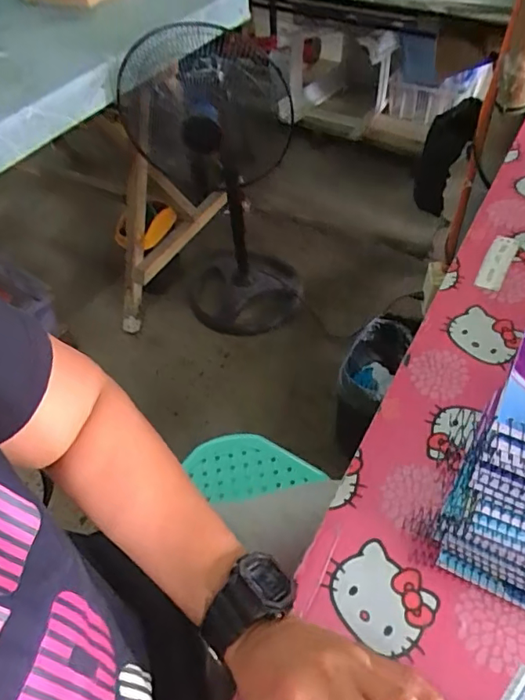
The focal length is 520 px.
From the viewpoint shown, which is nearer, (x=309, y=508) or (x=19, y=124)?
(x=309, y=508)

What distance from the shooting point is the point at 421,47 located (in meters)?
2.004

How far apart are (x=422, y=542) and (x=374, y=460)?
0.088 metres

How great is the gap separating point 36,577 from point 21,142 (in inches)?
42.60

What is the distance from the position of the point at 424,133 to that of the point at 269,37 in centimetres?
106.1

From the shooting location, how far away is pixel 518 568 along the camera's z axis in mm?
385

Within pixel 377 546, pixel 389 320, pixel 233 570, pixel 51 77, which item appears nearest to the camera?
pixel 233 570

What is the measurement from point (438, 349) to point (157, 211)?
129.7 cm

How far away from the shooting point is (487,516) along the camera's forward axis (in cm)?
35.5

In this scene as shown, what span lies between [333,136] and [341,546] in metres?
2.234

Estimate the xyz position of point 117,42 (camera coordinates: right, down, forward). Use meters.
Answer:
(-0.334, -0.710, 1.189)

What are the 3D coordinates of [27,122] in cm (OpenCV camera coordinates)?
(-49.3, -47.7, 108.0)

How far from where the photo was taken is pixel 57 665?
205 millimetres

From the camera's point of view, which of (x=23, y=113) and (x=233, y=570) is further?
(x=23, y=113)

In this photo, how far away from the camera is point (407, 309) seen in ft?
4.325

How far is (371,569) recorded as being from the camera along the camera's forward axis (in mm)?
440

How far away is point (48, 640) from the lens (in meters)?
0.202

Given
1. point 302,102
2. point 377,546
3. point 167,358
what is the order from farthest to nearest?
point 302,102
point 167,358
point 377,546

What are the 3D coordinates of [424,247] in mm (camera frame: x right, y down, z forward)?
(606, -386, 1930)

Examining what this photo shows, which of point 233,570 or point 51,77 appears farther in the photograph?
point 51,77

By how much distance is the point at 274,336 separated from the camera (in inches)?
67.66

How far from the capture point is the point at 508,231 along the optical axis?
704 mm

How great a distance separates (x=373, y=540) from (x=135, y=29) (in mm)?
1187
